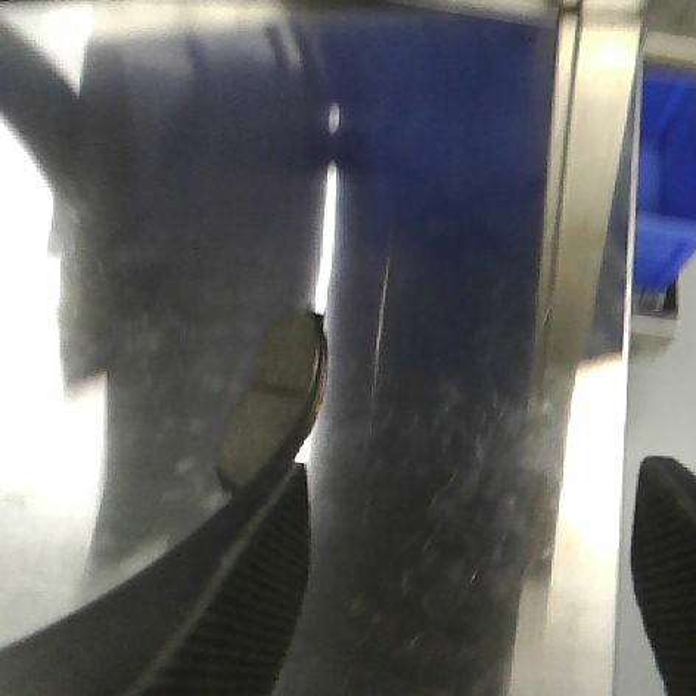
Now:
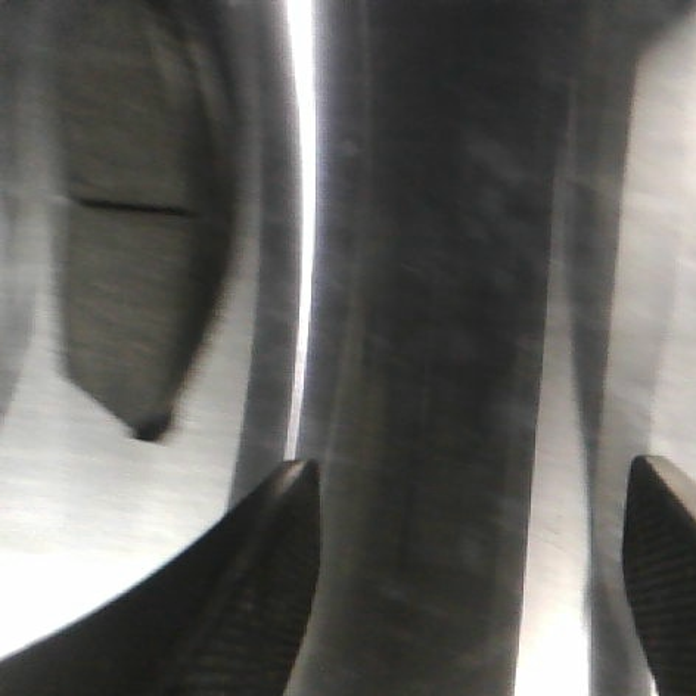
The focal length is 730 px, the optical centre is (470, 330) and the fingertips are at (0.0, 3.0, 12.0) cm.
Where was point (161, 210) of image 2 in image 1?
[295, 391]
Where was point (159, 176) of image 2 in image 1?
[298, 378]
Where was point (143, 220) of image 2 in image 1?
[286, 395]
